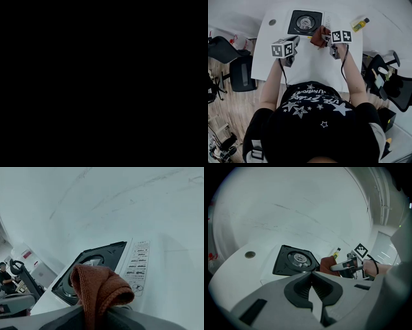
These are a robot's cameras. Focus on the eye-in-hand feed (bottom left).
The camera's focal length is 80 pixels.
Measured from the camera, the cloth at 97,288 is nine centimetres away.
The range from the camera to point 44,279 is one hundred twelve centimetres.
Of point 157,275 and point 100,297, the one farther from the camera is point 157,275.
